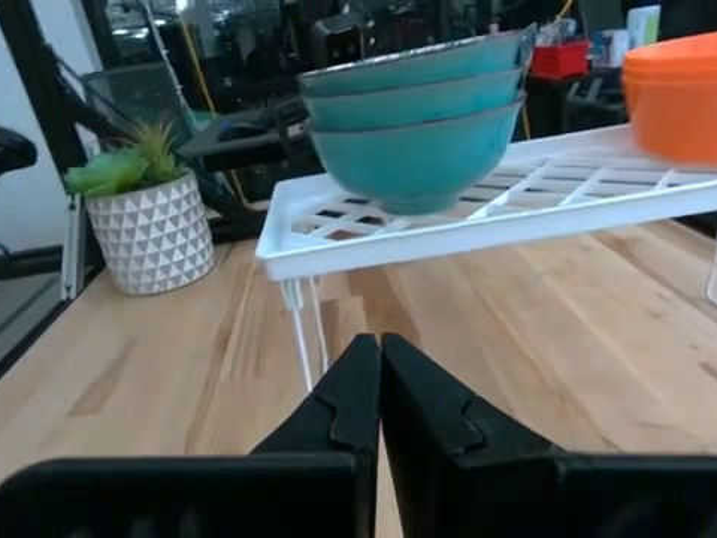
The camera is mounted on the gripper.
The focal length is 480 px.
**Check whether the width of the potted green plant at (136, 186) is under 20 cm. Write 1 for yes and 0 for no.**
1

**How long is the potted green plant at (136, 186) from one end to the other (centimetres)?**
Approximately 18.4 cm.

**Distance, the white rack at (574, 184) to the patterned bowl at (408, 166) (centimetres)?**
approx 11.1 cm

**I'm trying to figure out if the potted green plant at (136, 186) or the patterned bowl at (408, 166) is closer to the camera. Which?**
The patterned bowl is closer.

